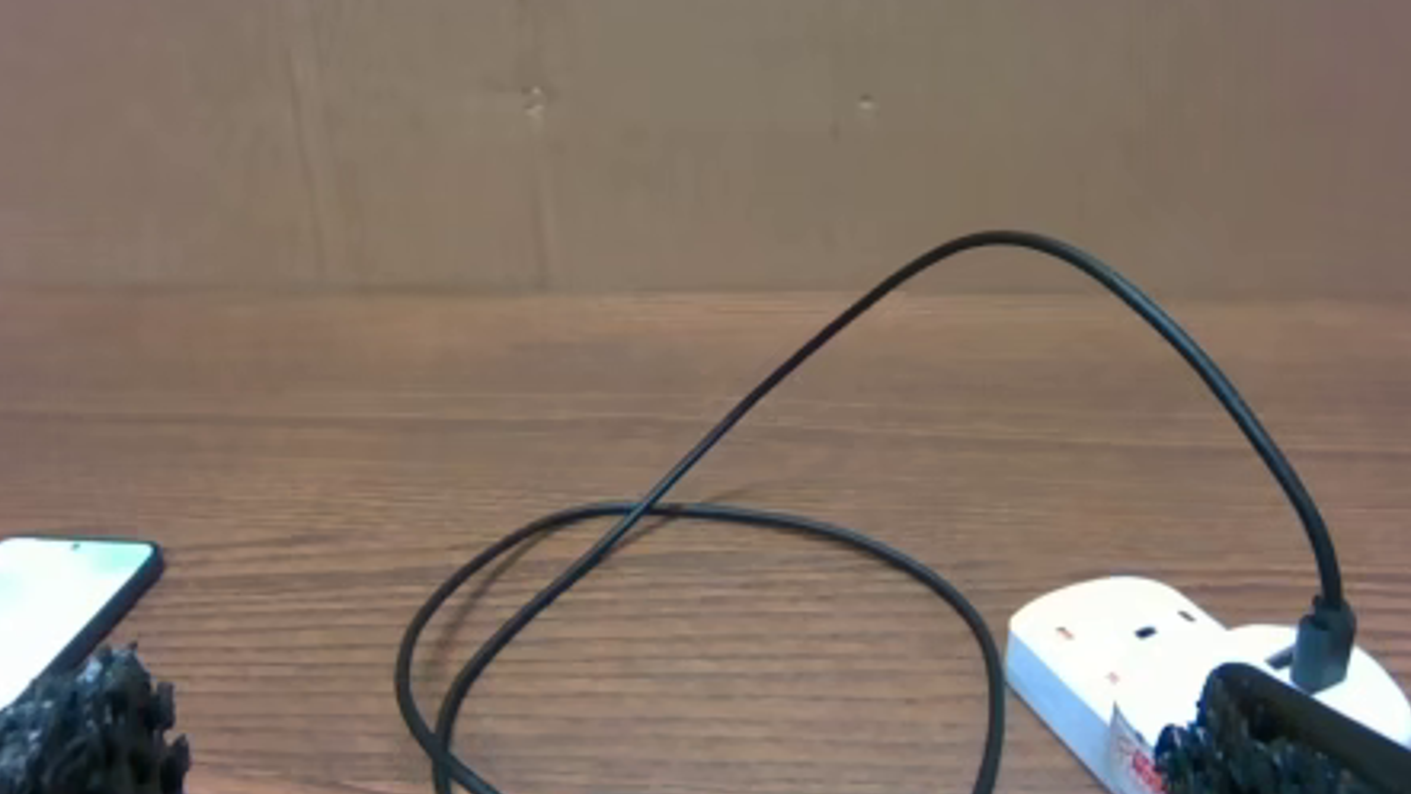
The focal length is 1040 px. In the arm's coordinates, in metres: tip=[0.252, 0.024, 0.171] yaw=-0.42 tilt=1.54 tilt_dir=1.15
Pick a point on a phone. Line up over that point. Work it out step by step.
Phone: at (20, 613)
Going straight down, the gripper lands: below the picture
Gap right in the picture ~ -0.257 m
Gap up in the picture ~ 0.226 m
Picture right, in the arm's axes = (cos(yaw), sin(yaw)) = (cos(-0.42), sin(-0.42)) = (0.913, -0.408)
Picture up, in the arm's axes = (-sin(yaw), cos(yaw)) = (0.408, 0.913)
Move = gap right * picture right + gap up * picture up = -0.257 * (0.913, -0.408) + 0.226 * (0.408, 0.913) = (-0.142, 0.311) m
Target = tip + move = (0.252, 0.024) + (-0.142, 0.311) = (0.110, 0.335) m
Distance to move = sqrt((-0.142)**2 + 0.311**2) = 0.342 m
Lined up before moving (within 0.02 m)? 0.342 >= 0.02, so no
